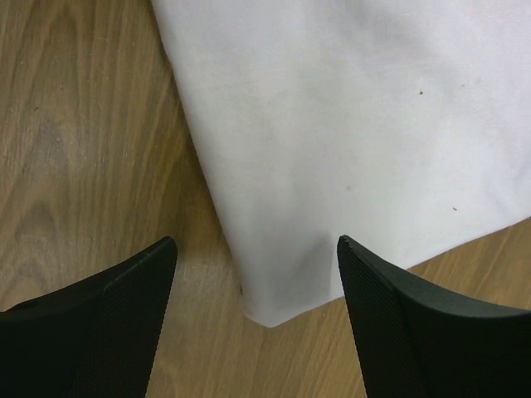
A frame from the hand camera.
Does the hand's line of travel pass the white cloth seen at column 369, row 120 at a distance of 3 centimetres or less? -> no
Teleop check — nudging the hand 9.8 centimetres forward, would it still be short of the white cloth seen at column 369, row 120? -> no
